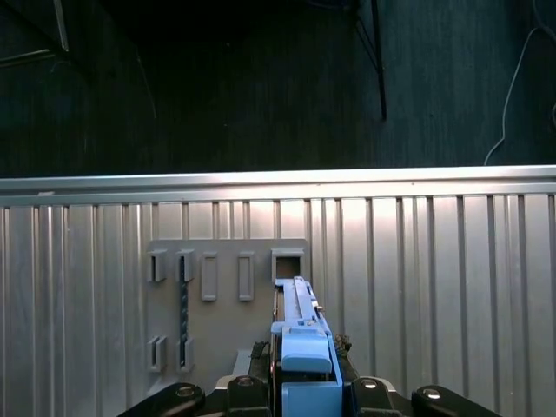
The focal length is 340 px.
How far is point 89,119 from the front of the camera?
1.247m

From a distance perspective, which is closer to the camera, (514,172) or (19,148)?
(514,172)

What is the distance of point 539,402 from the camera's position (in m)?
0.436

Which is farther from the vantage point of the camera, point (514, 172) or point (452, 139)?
point (452, 139)

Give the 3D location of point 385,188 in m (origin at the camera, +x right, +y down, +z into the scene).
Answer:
(0.137, -0.031, 0.439)

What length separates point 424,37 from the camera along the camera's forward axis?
119.7 cm

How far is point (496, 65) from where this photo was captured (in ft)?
3.911

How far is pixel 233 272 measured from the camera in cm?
43.0

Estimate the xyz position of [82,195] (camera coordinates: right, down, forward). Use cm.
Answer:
(-25.3, -2.1, 44.2)

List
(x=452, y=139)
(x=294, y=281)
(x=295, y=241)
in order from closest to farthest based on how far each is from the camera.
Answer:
1. (x=294, y=281)
2. (x=295, y=241)
3. (x=452, y=139)

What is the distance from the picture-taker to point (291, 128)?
47.65 inches

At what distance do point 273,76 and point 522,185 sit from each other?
0.960m

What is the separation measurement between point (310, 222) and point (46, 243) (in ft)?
1.132

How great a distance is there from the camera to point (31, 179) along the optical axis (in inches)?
17.42

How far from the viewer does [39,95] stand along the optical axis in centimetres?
125.3

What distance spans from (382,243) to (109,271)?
13.92 inches

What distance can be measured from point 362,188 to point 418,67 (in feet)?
3.192

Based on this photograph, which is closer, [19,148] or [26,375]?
[26,375]

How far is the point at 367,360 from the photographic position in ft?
1.440

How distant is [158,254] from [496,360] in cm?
44.8

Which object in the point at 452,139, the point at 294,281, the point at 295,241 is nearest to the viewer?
the point at 294,281

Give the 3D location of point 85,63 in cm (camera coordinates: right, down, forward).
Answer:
(-70.8, -54.7, 125.3)

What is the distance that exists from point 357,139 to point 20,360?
107.4 centimetres
